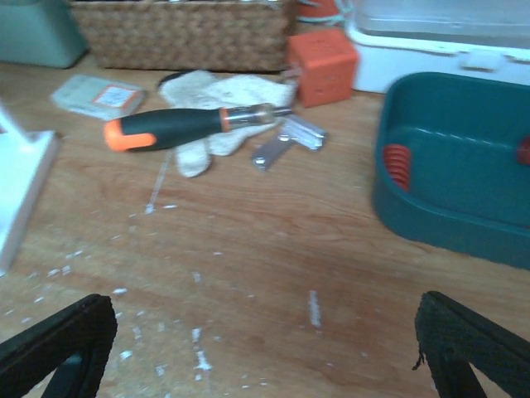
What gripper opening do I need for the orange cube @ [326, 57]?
About 6.1 centimetres
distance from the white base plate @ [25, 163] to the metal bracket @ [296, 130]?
About 27.5 centimetres
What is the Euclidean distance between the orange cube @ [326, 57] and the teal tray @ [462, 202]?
About 19.3 centimetres
